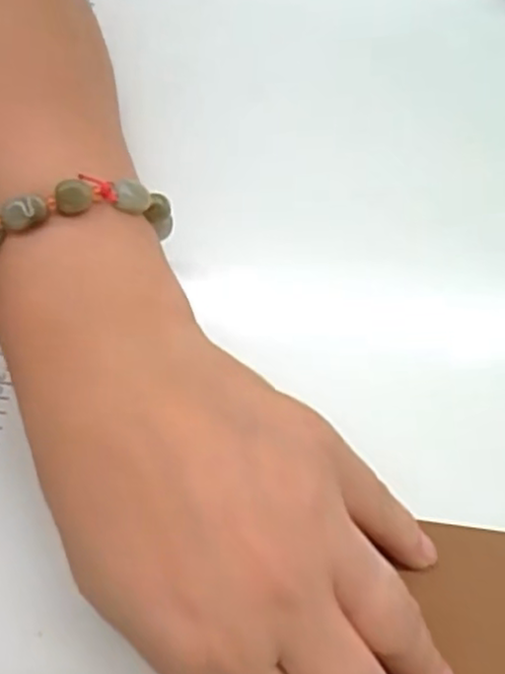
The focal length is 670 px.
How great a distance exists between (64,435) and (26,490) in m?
0.059

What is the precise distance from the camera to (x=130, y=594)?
0.613ft

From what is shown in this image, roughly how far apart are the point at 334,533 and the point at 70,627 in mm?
94

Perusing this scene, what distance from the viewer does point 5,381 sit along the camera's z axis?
0.240 meters

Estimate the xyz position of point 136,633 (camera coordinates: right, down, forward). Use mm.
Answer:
(-32, 72, 188)

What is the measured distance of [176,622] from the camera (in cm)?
18.5

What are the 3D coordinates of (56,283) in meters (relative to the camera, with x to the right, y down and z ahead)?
(-0.058, -0.017, 0.191)

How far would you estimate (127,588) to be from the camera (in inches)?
7.38

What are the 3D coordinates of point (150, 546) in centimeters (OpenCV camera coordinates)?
(-2.9, 5.1, 18.7)

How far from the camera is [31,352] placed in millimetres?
190

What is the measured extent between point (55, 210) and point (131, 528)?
90 mm

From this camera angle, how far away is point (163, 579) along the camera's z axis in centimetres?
18.6

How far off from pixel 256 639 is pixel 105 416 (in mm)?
66

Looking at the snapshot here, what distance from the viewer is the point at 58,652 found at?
0.748 ft

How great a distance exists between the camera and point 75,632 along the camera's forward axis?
22.9 centimetres

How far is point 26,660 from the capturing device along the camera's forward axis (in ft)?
0.742
